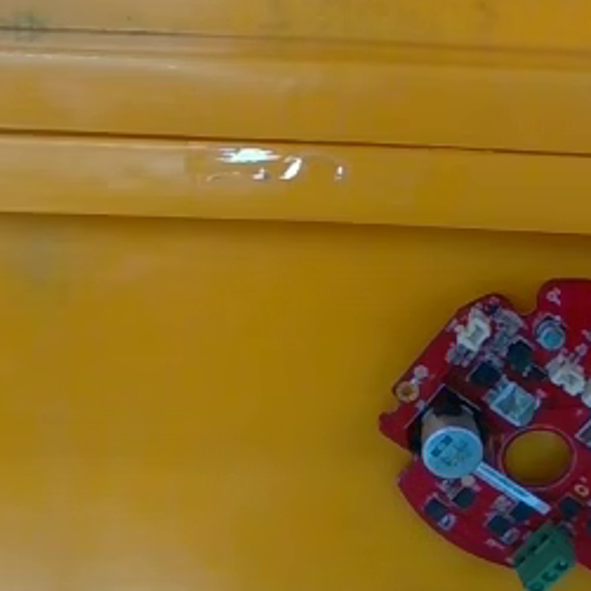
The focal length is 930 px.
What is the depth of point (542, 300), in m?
0.240
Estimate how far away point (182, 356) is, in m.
0.260
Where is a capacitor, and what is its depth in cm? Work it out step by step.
Location: (448, 443)
Endpoints: (453, 410), (453, 479)
Apparent size = 479 − 410 = 69 px
Real size ≈ 1.8 cm
Distance from the camera = focal length × real size / apparent size = 930 × 1.8 / 69 = 24.3 cm
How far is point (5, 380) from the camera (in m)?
0.264
